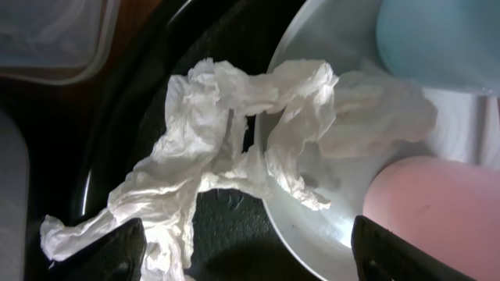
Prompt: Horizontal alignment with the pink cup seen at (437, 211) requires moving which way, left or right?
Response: Easy: right.

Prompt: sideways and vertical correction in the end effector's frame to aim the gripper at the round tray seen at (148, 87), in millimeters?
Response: Move the gripper 48 mm left and 42 mm up.

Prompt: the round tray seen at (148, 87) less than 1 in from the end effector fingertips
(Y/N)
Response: N

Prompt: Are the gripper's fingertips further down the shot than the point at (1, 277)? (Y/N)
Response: N.

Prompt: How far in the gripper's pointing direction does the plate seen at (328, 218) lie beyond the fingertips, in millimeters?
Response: I'd say 42 mm.

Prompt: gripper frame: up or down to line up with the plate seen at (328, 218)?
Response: To aim directly at the plate seen at (328, 218), the end effector must shift, in its own frame, down.

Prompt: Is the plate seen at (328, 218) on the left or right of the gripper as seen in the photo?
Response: From what I can see, right.

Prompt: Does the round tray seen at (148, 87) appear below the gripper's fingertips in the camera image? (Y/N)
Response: N.

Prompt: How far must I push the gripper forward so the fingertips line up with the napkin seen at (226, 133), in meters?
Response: 0.033 m forward.

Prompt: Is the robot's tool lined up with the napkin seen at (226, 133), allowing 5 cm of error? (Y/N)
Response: Y

